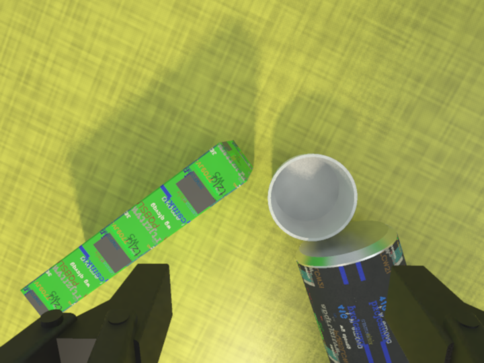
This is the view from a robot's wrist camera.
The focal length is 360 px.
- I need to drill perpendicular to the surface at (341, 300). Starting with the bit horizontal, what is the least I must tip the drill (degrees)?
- 63°
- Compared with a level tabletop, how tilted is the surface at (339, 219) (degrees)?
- 87°
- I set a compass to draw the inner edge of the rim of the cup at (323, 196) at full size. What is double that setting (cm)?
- 5.2 centimetres
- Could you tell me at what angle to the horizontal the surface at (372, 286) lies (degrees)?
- 8°
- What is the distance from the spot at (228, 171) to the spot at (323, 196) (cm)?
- 10.0 centimetres
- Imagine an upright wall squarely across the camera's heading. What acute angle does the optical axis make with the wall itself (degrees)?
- 9°
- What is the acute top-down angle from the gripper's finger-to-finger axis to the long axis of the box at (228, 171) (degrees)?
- 36°
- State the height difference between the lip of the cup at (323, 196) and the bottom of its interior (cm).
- 3.6 centimetres
